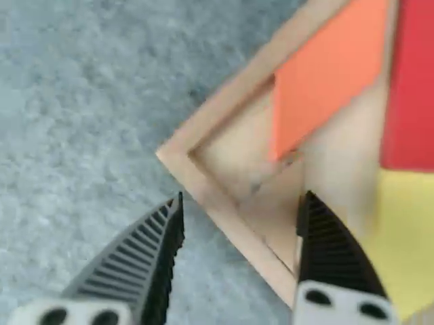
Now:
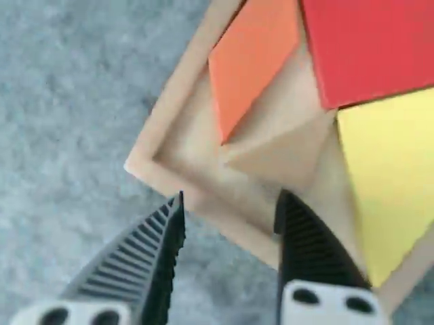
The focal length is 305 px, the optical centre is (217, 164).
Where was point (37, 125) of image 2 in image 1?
[74, 117]
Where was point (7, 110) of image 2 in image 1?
[41, 101]
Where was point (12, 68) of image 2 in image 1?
[46, 55]
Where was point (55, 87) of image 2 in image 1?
[93, 76]
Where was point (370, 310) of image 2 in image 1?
on the gripper
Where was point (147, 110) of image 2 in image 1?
[195, 100]
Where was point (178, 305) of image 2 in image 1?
[226, 304]
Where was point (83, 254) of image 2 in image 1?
hidden
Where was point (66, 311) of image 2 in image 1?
on the gripper
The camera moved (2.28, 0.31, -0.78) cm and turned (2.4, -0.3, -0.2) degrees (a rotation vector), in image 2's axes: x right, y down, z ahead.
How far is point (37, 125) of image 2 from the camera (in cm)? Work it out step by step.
In image 1: (74, 117)
Lens distortion: small
With the camera's turn undone = (74, 117) rotated by (-2.4, 0.3, 0.2) degrees = (77, 130)
Shift in x = 77 - 37 = 40 px
Pixels from centre = 77 - 217 = -140 px
Depth = (focal length · move right - pixels from centre · move ahead) / shift = (305 · 2.28 - (-140) · (-0.78)) / 40 = (695.4 - 109.2) / 40 = 586.2 / 40 = 14.7 cm
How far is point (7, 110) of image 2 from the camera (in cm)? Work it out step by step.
In image 1: (41, 101)
Lens distortion: small
With the camera's turn undone = (41, 101) rotated by (-2.4, 0.3, 0.2) degrees = (45, 114)
Shift in x = 45 - 7 = 38 px
Pixels from centre = 45 - 217 = -172 px
Depth = (focal length · move right - pixels from centre · move ahead) / shift = (305 · 2.28 - (-172) · (-0.78)) / 38 = (695.4 - 134.16) / 38 = 561.24 / 38 = 14.8 cm
